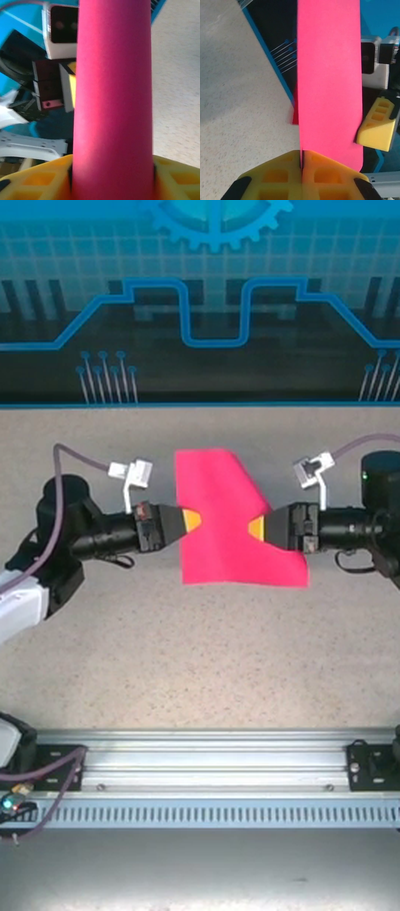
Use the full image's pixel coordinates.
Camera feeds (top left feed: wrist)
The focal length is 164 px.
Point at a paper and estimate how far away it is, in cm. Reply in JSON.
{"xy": [115, 83], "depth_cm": 6.7}
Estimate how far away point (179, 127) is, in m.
0.374
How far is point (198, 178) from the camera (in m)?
0.064
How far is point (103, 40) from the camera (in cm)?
6.9
